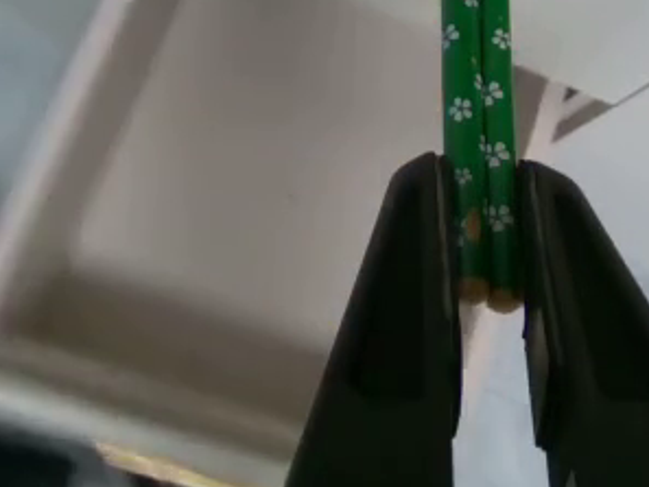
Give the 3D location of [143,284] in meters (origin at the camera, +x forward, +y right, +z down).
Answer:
(0.660, -0.156, 0.035)

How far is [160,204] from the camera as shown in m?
0.67

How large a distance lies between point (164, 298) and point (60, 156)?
0.17 metres

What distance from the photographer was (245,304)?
2.193 feet

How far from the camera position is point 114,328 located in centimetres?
65.2

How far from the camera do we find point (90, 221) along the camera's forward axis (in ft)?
2.12

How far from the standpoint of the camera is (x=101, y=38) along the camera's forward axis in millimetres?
526

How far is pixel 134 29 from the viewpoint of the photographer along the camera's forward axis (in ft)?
1.82

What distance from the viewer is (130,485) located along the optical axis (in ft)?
2.61

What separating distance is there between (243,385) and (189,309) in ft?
0.27

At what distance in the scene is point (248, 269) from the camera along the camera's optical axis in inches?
26.46

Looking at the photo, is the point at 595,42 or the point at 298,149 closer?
the point at 595,42

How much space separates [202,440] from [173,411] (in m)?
0.03

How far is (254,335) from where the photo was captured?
663 mm

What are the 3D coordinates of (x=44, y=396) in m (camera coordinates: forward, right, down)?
(0.492, -0.175, 0.096)

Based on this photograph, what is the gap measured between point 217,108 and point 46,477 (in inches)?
16.86

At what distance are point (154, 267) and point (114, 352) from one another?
0.08 meters

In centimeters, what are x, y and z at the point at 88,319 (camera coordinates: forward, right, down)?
(64.9, -19.7, 6.4)

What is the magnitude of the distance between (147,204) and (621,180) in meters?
0.43

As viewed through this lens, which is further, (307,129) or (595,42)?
(307,129)
